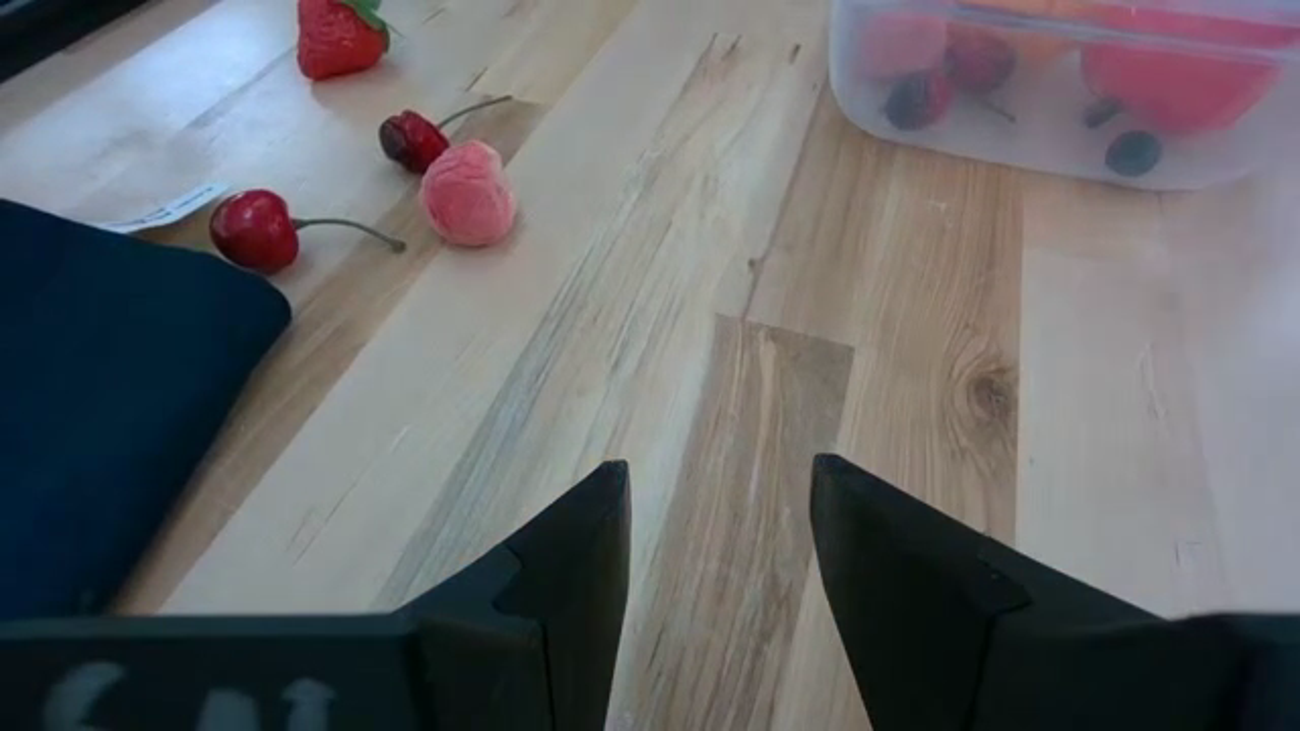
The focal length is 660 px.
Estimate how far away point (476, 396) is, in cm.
17.4
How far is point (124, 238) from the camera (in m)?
0.182
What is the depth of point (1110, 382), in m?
0.176
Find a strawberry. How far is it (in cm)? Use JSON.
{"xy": [340, 35], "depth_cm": 25.8}
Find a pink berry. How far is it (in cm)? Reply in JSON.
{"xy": [470, 193], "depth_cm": 19.6}
